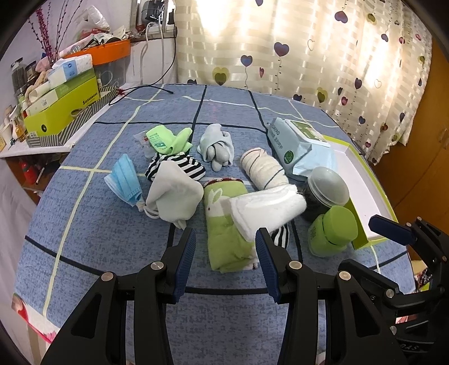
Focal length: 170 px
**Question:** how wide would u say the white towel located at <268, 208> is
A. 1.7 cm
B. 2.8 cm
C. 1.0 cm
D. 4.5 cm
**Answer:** D

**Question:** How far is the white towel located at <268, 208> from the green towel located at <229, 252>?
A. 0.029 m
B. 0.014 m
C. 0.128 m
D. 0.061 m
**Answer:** D

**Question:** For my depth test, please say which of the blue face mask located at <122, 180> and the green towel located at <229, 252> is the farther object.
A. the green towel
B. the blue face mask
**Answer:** B

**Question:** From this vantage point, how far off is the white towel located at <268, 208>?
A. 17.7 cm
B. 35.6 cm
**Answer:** A

